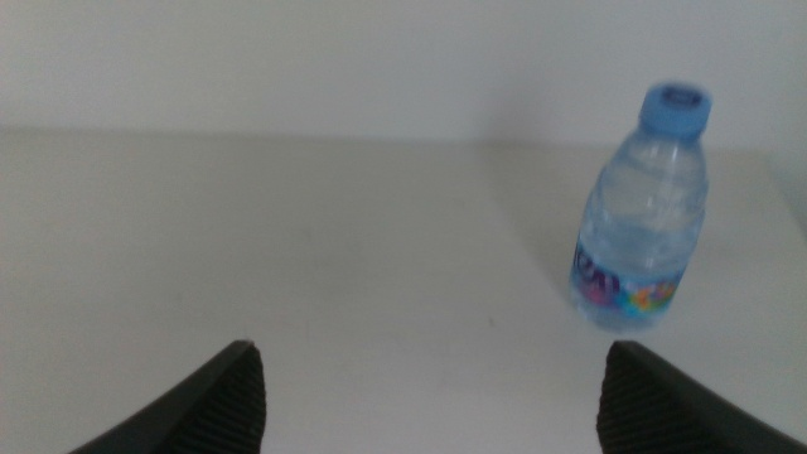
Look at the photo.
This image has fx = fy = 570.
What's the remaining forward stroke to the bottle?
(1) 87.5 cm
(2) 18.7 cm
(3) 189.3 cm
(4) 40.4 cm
2
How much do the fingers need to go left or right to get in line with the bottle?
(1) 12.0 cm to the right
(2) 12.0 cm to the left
1
